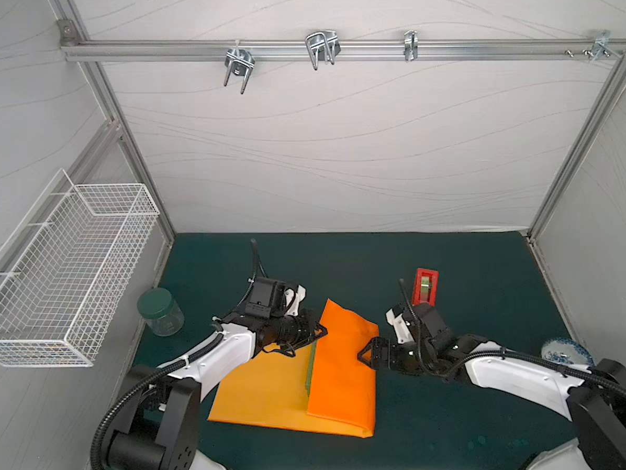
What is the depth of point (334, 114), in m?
0.957
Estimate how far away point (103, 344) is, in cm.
63.1
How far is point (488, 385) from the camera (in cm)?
61.2
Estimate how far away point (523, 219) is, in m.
1.240
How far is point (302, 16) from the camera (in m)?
0.794
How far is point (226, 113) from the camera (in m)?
0.964
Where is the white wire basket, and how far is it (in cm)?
(55, 290), 70.6 cm
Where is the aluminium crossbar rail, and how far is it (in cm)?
(71, 50), 79.3 cm
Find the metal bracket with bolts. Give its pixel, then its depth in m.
(602, 48), 0.788 m
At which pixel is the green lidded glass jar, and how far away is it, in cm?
(158, 307), 93.1 cm
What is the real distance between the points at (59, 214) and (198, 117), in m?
0.406
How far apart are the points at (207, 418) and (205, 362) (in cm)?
39.7
